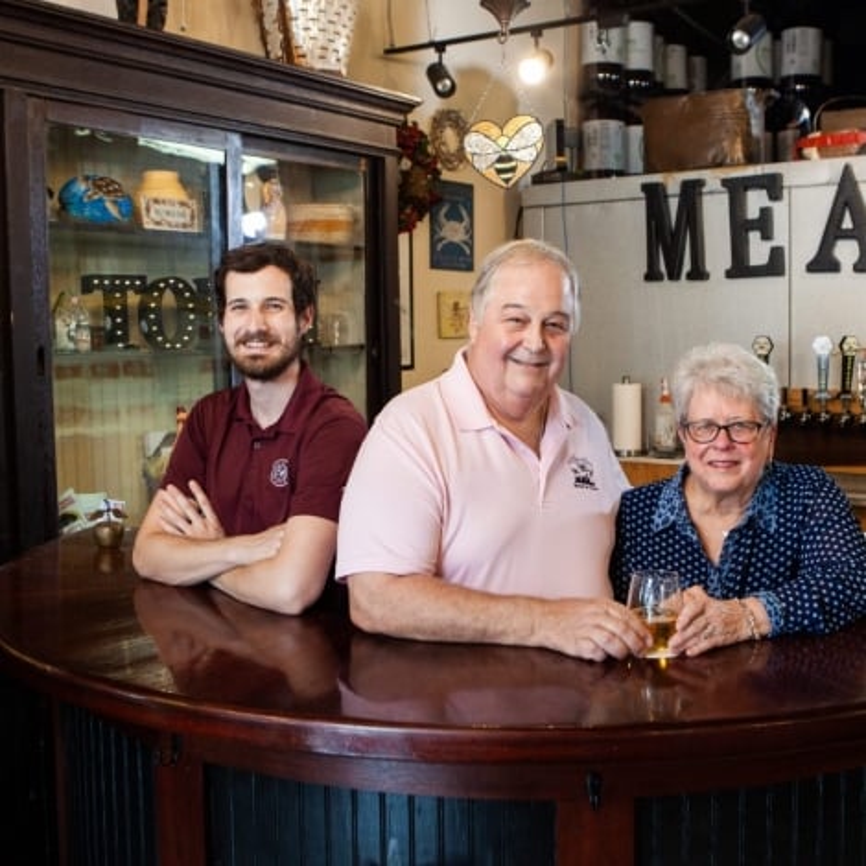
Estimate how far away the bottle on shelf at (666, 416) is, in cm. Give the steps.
Endpoints: (664, 378), (664, 454)
Actual size ≈ 31.0 cm
Size in pixels = 454 - 378 = 76 px
Focal length ≈ 1260 px
Distance = focal length * actual size / size in pixels = 1260 * 31.0 / 76 = 513.9 cm
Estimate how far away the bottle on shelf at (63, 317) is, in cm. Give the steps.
Endpoints: (65, 291), (65, 351)
Actual size ≈ 16.0 cm
Size in pixels = 351 - 291 = 60 px
Distance = focal length * actual size / size in pixels = 1260 * 16.0 / 60 = 336.0 cm
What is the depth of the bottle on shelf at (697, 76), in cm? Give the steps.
Endpoints: (697, 55), (697, 92)
Actual size ≈ 18.2 cm
Size in pixels = 92 - 55 = 37 px
Distance = focal length * actual size / size in pixels = 1260 * 18.2 / 37 = 619.8 cm
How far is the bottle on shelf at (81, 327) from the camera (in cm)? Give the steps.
Endpoints: (80, 295), (83, 352)
Actual size ≈ 15.7 cm
Size in pixels = sqrt((83 - 80)^2 + (352 - 295)^2) = 57 px
Distance = focal length * actual size / size in pixels = 1260 * 15.7 / 57 = 347.1 cm
